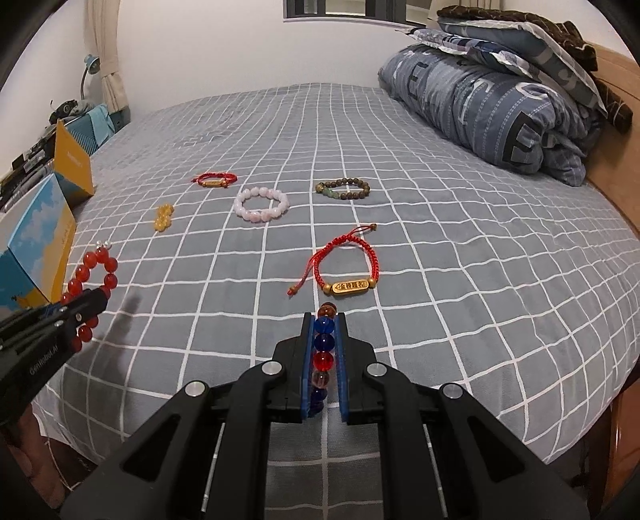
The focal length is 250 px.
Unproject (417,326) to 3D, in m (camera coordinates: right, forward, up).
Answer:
(0.068, 0.173, -0.050)

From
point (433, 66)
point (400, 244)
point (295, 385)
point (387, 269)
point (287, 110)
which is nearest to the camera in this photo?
point (295, 385)

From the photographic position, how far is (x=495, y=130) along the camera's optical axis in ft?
1.269

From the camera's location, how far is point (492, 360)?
14.1 centimetres

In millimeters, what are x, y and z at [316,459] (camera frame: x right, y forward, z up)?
(-6, 106, -113)

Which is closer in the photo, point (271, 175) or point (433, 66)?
point (271, 175)

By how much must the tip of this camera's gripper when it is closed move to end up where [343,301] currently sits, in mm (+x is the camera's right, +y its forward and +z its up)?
(12, 62, 4)

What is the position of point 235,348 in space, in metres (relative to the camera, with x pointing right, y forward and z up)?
(-0.065, 0.158, -0.063)

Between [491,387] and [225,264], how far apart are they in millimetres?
245

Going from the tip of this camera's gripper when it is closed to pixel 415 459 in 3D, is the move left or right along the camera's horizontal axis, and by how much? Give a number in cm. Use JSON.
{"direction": "right", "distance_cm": 1.9}

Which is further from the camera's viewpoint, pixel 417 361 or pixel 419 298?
pixel 419 298

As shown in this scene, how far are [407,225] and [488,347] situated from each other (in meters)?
0.158

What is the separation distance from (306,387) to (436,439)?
1.72 inches

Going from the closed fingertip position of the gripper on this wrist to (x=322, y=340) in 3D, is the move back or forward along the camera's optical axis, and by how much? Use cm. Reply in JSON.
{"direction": "back", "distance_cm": 2.0}

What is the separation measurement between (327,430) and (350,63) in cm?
131.0

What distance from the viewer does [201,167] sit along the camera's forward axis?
0.415 meters

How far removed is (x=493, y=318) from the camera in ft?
0.557

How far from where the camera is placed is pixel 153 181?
38.5cm

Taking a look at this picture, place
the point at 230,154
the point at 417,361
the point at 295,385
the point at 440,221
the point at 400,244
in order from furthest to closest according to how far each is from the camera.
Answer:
the point at 230,154 > the point at 440,221 > the point at 400,244 > the point at 417,361 > the point at 295,385

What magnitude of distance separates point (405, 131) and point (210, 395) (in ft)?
2.416

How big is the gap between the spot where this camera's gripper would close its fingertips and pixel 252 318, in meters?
0.077

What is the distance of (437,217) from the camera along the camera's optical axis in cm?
27.4

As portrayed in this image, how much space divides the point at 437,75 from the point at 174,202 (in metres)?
0.757

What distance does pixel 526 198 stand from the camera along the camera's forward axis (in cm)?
31.0

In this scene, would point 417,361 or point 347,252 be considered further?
point 347,252

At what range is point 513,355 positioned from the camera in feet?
0.461

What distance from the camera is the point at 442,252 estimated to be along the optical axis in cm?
23.3
